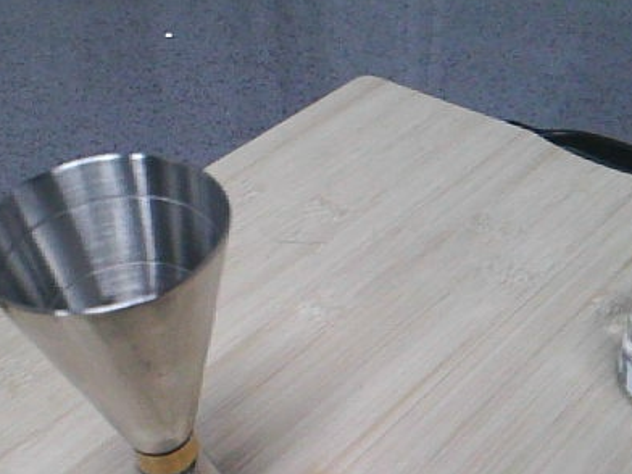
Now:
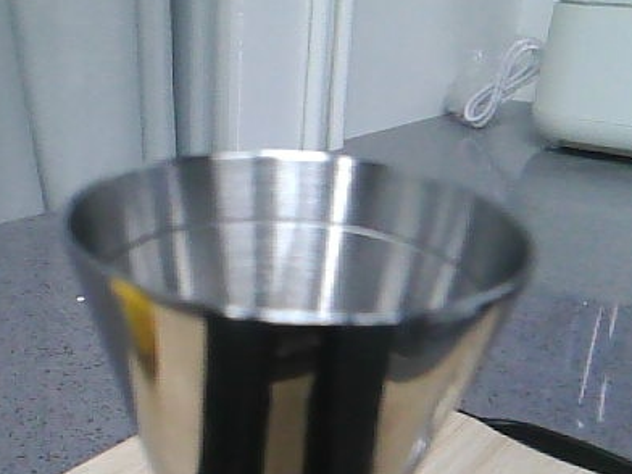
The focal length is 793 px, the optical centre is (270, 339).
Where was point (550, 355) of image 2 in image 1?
out of view
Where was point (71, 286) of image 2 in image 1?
[160, 21]
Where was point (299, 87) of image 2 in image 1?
out of view
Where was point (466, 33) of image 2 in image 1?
out of view
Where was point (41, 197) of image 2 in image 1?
out of view
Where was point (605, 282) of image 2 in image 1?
out of view
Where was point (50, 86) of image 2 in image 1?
out of view
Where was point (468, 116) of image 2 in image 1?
out of view
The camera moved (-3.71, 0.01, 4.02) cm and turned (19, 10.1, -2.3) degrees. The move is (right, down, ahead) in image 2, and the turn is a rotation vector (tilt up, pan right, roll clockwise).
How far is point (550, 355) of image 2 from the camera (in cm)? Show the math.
Match in image 1: out of view, so can't triangulate
Estimated depth ≈ 45.1 cm
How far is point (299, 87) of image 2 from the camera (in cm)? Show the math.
Match in image 1: out of view, so can't triangulate
Estimated depth ≈ 86.1 cm
